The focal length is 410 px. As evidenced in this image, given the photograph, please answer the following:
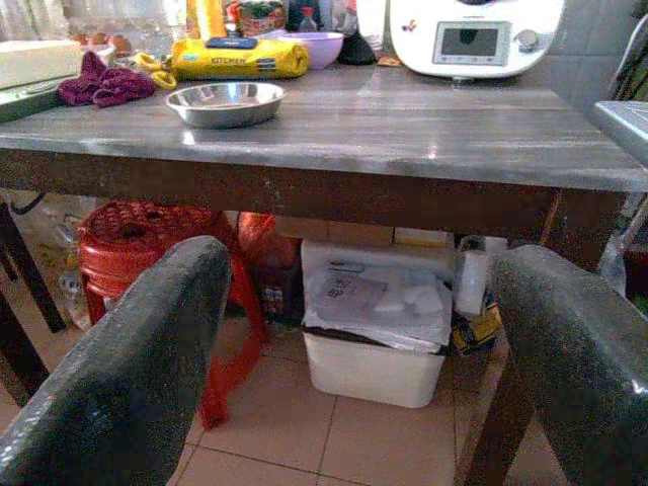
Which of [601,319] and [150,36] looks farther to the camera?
[150,36]

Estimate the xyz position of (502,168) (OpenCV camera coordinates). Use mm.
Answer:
(173, -66, 398)

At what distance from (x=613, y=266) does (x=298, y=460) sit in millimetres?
739

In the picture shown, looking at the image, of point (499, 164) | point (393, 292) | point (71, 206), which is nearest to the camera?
point (499, 164)

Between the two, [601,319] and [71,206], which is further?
[71,206]

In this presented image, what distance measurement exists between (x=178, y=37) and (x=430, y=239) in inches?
31.94

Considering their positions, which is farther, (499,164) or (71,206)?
(71,206)

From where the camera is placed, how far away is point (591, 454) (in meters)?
0.07

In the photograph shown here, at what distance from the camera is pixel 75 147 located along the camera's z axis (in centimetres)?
49.7

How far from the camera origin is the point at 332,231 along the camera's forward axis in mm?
1049

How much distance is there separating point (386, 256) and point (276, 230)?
0.30 metres

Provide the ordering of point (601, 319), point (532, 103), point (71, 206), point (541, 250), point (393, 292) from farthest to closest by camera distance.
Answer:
point (71, 206) > point (393, 292) > point (532, 103) > point (541, 250) > point (601, 319)

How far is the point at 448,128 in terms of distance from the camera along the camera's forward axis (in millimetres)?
499

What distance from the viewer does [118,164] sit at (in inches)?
20.01

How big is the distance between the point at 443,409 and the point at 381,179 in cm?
75.1

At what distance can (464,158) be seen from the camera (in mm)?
413

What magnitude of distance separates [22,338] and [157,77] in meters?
0.69

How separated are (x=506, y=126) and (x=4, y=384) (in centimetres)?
119.2

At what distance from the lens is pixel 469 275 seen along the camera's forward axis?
92.9cm

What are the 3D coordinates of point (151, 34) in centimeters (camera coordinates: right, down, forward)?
(-44.2, -51.3, 103.6)

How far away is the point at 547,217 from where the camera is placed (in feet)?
1.42

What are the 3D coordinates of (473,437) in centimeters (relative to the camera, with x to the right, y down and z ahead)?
(24.7, 33.6, 67.8)

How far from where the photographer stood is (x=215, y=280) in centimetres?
8.9
